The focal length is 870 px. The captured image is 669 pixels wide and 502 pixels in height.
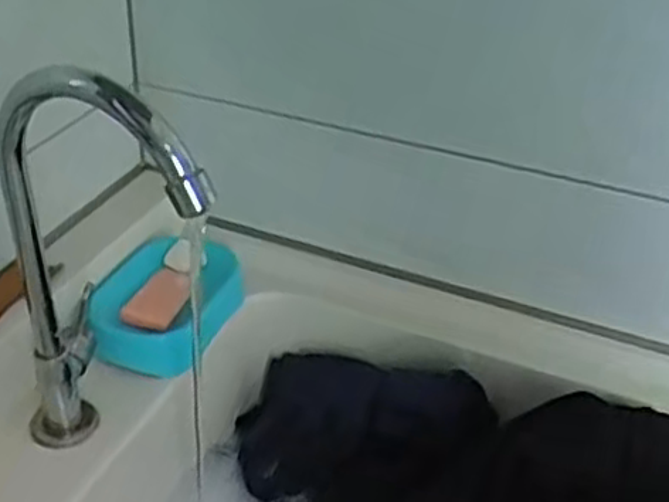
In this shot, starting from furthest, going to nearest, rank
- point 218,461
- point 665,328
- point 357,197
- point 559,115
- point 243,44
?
point 665,328 → point 357,197 → point 218,461 → point 243,44 → point 559,115

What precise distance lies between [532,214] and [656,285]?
19.9cm

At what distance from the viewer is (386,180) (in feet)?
2.56

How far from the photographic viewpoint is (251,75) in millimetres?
703

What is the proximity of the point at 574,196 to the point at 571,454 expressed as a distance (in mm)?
210

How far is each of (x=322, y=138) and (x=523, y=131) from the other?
19.2 centimetres

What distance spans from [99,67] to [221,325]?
271mm

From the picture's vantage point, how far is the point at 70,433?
0.64 metres

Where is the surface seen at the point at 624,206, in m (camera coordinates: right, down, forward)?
(0.249, -0.038, 0.760)

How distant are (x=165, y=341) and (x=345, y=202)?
242 mm

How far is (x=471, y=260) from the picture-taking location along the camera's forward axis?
0.86 meters

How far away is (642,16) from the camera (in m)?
0.49

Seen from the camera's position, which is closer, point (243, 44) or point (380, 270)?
point (243, 44)

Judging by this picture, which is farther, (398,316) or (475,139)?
(398,316)

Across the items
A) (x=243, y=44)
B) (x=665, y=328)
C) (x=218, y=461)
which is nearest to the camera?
(x=243, y=44)

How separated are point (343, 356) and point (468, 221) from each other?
0.17m

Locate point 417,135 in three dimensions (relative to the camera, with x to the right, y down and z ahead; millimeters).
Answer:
(64, -90, 680)

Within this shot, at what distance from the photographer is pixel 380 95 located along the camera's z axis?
60.9 cm

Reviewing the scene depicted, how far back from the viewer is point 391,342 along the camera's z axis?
30.08 inches

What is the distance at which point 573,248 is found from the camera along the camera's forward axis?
2.684ft

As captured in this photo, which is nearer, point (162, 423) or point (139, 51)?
point (162, 423)

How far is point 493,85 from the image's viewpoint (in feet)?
1.78

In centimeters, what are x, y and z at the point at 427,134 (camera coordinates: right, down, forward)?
(7.1, -8.9, 67.1)
